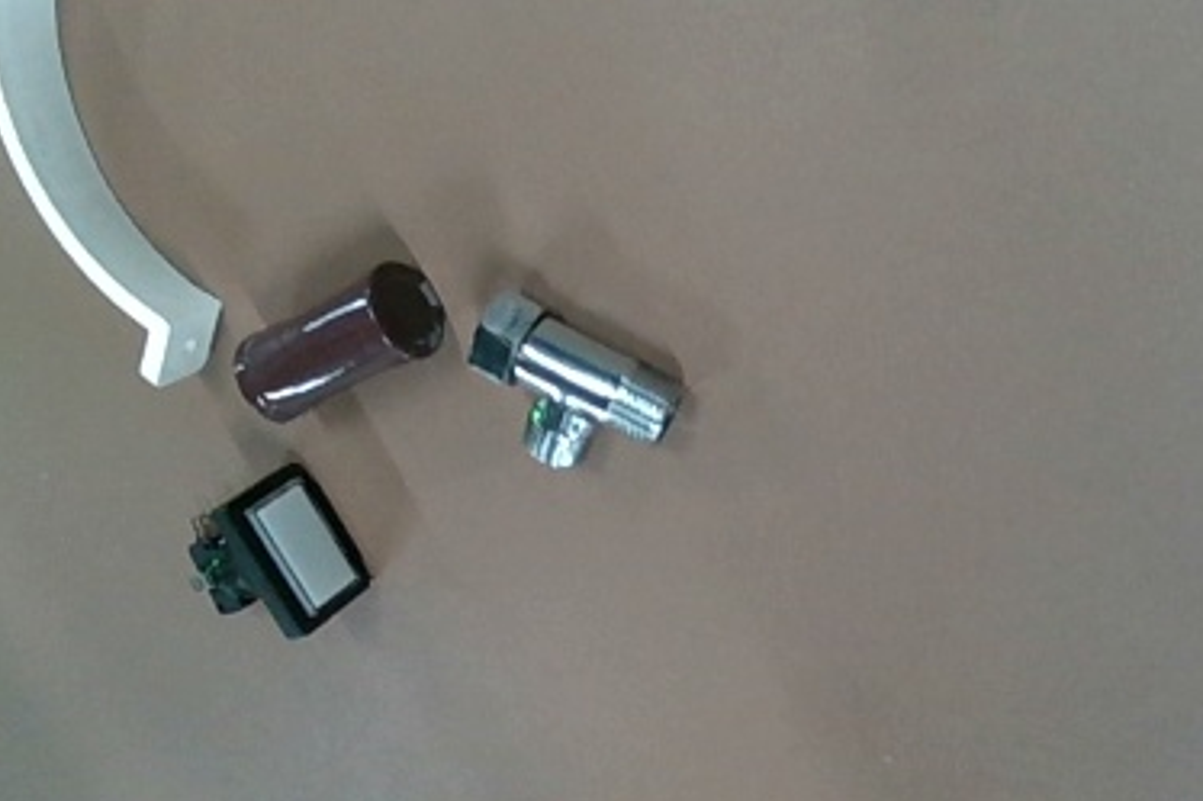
1. If the dark cylinder at (336, 345) shifted slightly left in the frame, would the horizontal distance between the dark cylinder at (336, 345) and the metal fitting shrink?
no
2. Which side of the dark cylinder at (336, 345), right or left as the camera sees it, would you poke so that it slides closer to the metal fitting?
left
